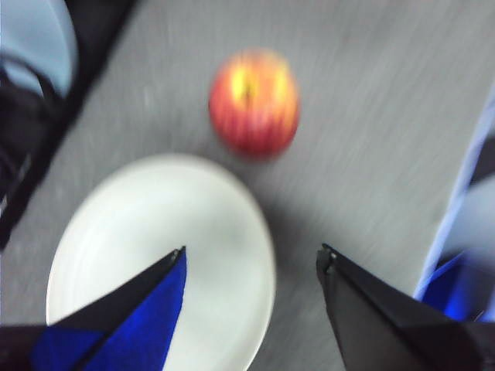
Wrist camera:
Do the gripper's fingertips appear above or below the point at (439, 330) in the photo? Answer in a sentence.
The gripper's fingertips appear above the point at (439, 330) in the photo.
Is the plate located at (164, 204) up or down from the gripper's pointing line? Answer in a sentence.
For pointing at the plate located at (164, 204), the required vertical shift in gripper coordinates is down.
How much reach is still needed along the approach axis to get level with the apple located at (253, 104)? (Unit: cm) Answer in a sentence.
The axial distance from the jaws to the apple located at (253, 104) is 15.2 centimeters.
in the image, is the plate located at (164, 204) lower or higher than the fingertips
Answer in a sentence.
The plate located at (164, 204) is higher in the image.
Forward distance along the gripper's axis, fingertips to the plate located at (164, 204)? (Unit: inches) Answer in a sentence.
Projected onto the approach axis, the distance from the fingertips to the plate located at (164, 204) comes to 7.0 inches.
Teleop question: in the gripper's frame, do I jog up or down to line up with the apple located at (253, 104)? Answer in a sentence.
For pointing at the apple located at (253, 104), the required vertical shift in gripper coordinates is up.
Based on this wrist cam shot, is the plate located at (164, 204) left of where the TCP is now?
Yes
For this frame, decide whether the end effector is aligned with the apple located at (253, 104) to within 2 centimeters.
No
